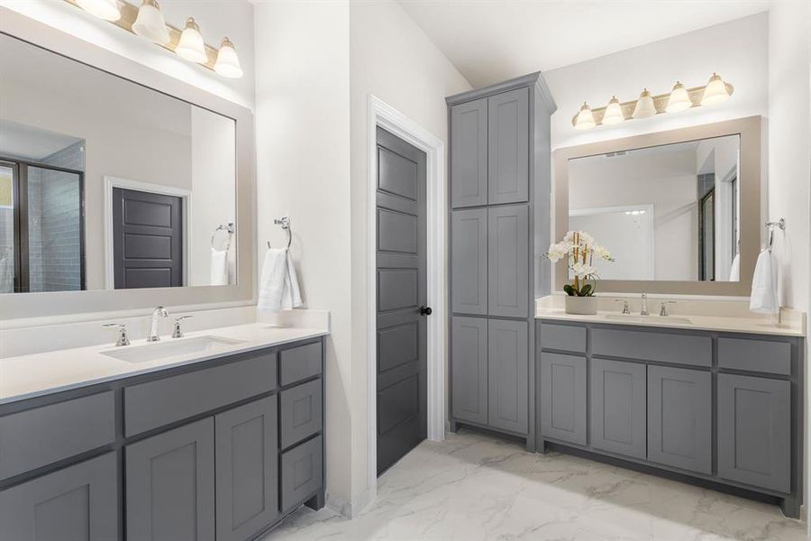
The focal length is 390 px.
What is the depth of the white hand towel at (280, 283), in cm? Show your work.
Edges: (279, 248), (279, 311)
Actual size ≈ 32.8 cm
Size in the image = 311 - 248 = 63 px
Distance from the camera = focal length · actual size / size in the image = 390 · 32.8 / 63 = 203.0 cm
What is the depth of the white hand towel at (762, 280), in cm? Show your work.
Edges: (764, 248), (764, 314)
Actual size ≈ 35.0 cm
Size in the image = 314 - 248 = 66 px
Distance from the camera = focal length · actual size / size in the image = 390 · 35.0 / 66 = 206.8 cm
